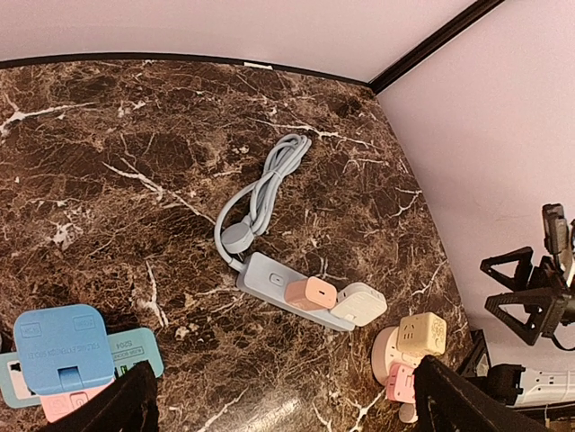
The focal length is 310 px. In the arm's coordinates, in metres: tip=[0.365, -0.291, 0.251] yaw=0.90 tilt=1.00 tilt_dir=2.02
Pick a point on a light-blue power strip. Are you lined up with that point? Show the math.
Light-blue power strip: pixel (132, 346)
Where the gripper would land if lowered vertically: (160, 357)
Gap right in the image: about -0.027 m
Gap up in the image: about 0.007 m
Image right, in the arm's axes = (cos(yaw), sin(yaw)) = (cos(0.90), sin(0.90)) = (0.622, 0.783)
Image up, in the arm's axes = (-sin(yaw), cos(yaw)) = (-0.783, 0.622)
Move = gap right * image right + gap up * image up = -0.027 * (0.622, 0.783) + 0.007 * (-0.783, 0.622) = (-0.022, -0.017) m
New position = tip + move = (0.365, -0.291) + (-0.022, -0.017) = (0.343, -0.308) m
Length of the move = sqrt((-0.022)^2 + (-0.017)^2) = 0.028 m
Lined up (within 0.02 m)? 0.028 >= 0.02, so no
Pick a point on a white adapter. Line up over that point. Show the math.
White adapter: pixel (360, 305)
Where the gripper would land if lowered vertically: (160, 357)
Gap right in the image: about 0.225 m
Gap up in the image: about 0.064 m
Image right, in the arm's axes = (cos(yaw), sin(yaw)) = (cos(0.90), sin(0.90)) = (0.622, 0.783)
Image up, in the arm's axes = (-sin(yaw), cos(yaw)) = (-0.783, 0.622)
Move = gap right * image right + gap up * image up = 0.225 * (0.622, 0.783) + 0.064 * (-0.783, 0.622) = (0.090, 0.216) m
New position = tip + move = (0.365, -0.291) + (0.090, 0.216) = (0.455, -0.075) m
Length of the move = sqrt(0.090^2 + 0.216^2) = 0.234 m
Lined up before the move (within 0.02 m)? 0.234 >= 0.02, so no
